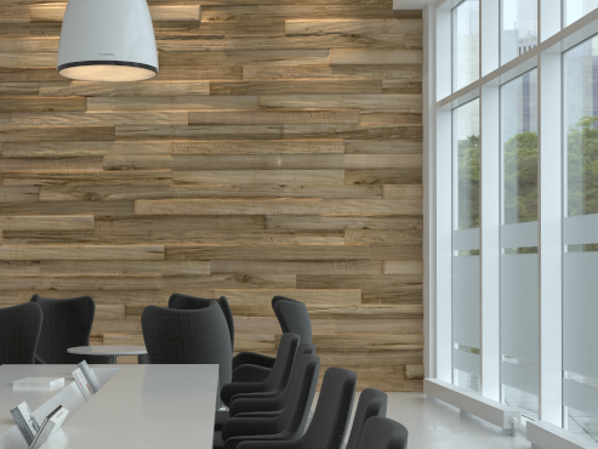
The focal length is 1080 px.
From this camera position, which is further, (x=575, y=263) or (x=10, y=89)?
(x=10, y=89)

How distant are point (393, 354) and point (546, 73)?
171 inches

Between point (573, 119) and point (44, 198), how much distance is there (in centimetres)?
612

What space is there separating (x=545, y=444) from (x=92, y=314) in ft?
15.3

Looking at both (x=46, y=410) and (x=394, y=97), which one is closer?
(x=46, y=410)

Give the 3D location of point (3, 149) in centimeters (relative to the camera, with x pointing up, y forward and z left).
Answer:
(85, 1210, 337)

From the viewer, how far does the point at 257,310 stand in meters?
12.1

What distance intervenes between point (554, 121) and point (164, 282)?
5.06m

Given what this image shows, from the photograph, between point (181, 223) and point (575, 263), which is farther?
point (181, 223)

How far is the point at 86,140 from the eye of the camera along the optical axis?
39.7 feet

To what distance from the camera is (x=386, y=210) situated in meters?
12.2

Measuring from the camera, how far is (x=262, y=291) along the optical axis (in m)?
12.1

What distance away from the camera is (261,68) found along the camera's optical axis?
40.1 feet

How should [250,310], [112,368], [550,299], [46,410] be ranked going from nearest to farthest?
1. [46,410]
2. [112,368]
3. [550,299]
4. [250,310]

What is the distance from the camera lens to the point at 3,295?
1202 cm

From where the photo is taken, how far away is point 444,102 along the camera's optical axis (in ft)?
38.2

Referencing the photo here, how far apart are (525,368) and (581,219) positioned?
71.1 inches

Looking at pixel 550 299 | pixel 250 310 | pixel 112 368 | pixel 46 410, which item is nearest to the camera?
pixel 46 410

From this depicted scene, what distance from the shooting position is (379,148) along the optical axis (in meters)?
12.2

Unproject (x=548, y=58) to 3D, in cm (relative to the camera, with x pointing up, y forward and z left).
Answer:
(132, 885, -199)

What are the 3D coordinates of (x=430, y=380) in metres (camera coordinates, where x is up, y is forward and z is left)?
(-1.64, 11.39, -1.37)

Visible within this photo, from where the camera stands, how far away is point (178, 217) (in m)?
12.1

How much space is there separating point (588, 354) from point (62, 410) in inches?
194
